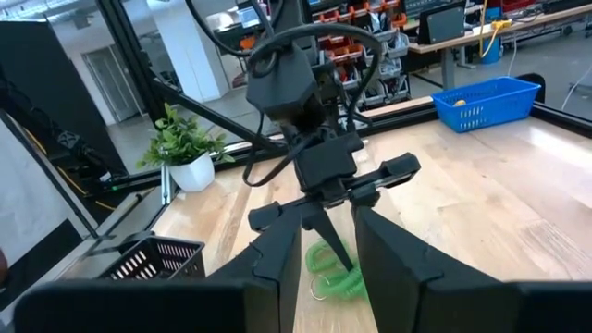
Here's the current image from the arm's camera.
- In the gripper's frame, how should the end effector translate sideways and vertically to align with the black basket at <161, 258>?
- 19.6cm left; 20.1cm down
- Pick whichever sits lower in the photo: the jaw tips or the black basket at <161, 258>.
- the black basket at <161, 258>
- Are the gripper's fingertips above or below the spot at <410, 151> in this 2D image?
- below
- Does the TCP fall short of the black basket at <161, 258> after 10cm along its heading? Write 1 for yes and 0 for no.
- 1
